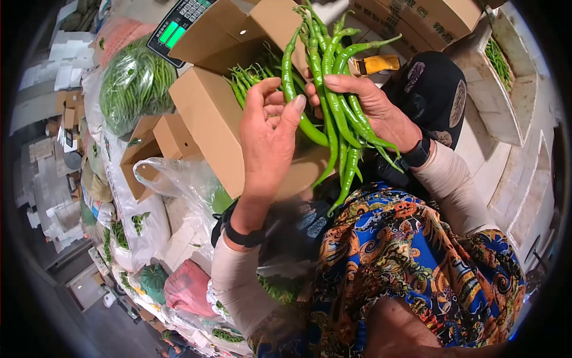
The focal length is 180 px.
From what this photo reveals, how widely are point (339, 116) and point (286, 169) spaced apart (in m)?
0.087

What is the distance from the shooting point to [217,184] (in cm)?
44.2

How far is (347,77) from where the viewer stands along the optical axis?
0.184 metres

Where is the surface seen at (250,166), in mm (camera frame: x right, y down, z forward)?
(-40, -3, 200)

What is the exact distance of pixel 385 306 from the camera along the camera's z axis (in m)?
0.140

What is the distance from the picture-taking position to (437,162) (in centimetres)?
21.4

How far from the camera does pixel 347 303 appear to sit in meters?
0.178

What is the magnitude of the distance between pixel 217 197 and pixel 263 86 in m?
0.320

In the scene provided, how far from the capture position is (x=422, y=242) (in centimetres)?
18.4

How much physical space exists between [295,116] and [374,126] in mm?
119

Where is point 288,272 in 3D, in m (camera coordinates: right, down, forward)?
(0.007, 0.477, 0.747)

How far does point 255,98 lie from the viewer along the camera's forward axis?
195mm

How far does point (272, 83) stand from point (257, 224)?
0.183 meters

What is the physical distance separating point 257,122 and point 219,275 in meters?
0.240

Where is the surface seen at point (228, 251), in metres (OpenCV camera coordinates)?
(-0.084, 0.119, 0.234)

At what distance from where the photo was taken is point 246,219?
0.215 m

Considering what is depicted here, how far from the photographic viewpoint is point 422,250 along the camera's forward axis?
0.171 meters

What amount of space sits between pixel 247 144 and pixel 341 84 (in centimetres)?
12.6
